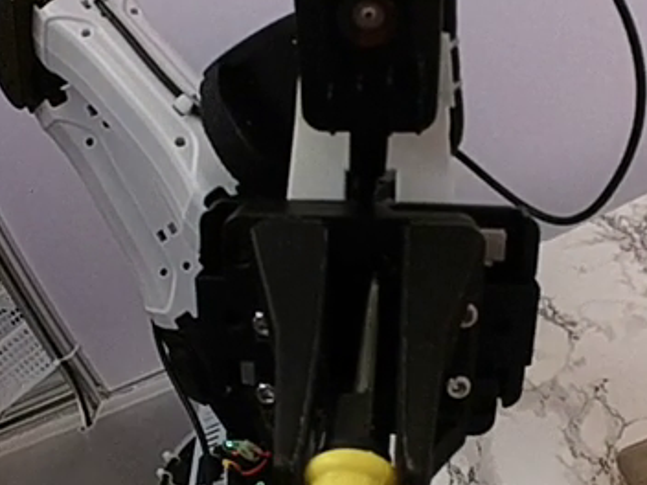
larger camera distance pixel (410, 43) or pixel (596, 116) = Pixel (596, 116)
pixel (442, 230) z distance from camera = 160 millimeters
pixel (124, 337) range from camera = 747 millimeters
